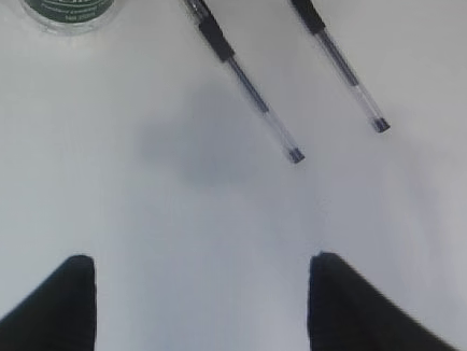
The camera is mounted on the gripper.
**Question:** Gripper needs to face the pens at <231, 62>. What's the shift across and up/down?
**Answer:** About 21 mm to the right and 3 mm up.

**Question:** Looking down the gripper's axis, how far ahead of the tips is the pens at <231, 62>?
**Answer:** 248 mm from the fingertips.

